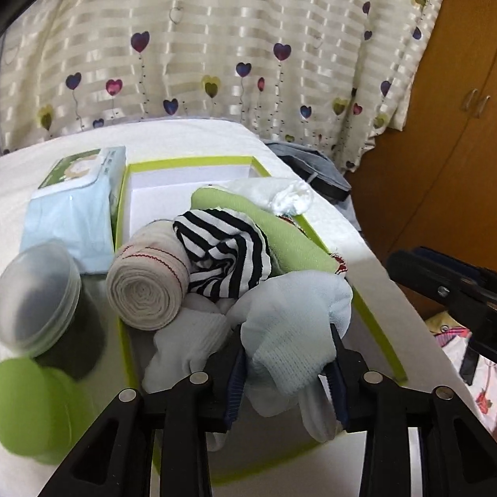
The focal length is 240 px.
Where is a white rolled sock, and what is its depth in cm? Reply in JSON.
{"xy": [281, 196], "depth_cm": 19.6}
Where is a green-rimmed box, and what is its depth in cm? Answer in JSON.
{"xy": [380, 340], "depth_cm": 15.1}
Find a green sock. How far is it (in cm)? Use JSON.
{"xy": [285, 238], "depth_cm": 13.9}
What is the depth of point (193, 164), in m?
0.246
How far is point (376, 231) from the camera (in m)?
1.006
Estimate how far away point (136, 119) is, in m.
0.501
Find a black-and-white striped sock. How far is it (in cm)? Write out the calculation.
Pixel: (225, 257)
Opposite edges: (189, 260), (268, 241)
Apparent size = sqrt((268 - 189)^2 + (260 - 241)^2) = 81 px
Real size: about 4.5 cm
Depth = focal length * real size / apparent size = 240 * 4.5 / 81 = 13.3 cm
